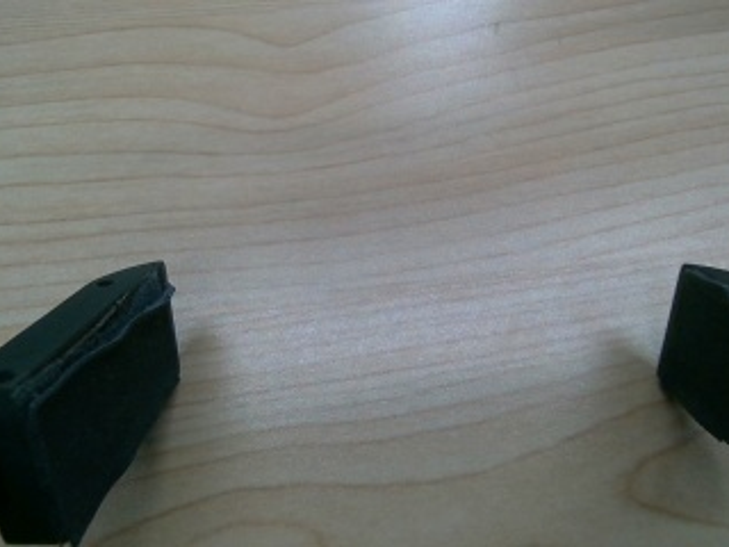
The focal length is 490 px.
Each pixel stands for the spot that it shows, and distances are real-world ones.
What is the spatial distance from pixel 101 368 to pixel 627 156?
130 millimetres

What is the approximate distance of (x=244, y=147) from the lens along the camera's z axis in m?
0.131

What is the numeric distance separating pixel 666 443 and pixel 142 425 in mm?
99

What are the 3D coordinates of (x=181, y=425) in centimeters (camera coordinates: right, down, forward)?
(-3.8, 3.1, 10.1)

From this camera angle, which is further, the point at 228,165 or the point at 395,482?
the point at 228,165

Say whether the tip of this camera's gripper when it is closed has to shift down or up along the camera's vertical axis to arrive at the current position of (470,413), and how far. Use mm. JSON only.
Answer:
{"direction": "down", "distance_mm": 22}

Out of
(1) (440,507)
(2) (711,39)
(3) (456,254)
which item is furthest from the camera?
(2) (711,39)

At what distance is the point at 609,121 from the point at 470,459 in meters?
0.098

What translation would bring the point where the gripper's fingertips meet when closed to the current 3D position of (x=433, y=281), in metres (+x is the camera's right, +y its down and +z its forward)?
(0.005, -0.005, 0.001)

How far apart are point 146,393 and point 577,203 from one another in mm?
105

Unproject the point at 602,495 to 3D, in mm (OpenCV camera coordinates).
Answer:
(46, 43, 94)

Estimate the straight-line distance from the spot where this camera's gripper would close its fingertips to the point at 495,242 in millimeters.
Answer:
25

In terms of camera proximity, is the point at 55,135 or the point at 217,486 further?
the point at 55,135

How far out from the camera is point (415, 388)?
10.3 cm

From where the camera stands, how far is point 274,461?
0.098m

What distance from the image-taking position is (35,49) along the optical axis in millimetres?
147

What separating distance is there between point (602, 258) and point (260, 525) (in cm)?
9.4

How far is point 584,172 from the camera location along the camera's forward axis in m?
0.127

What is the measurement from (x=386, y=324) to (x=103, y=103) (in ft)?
0.333

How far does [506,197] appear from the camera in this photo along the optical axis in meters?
0.124

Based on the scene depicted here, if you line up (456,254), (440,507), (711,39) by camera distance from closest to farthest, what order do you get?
(440,507)
(456,254)
(711,39)

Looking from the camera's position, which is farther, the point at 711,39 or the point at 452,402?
the point at 711,39

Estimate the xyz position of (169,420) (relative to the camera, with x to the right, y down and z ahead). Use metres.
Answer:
(-0.040, 0.030, 0.101)

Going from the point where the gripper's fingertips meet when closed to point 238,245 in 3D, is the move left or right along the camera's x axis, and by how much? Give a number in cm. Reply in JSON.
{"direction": "left", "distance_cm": 4.1}

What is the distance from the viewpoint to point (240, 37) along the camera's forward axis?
148 mm

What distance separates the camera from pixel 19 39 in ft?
0.486

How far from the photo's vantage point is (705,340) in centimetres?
7.8
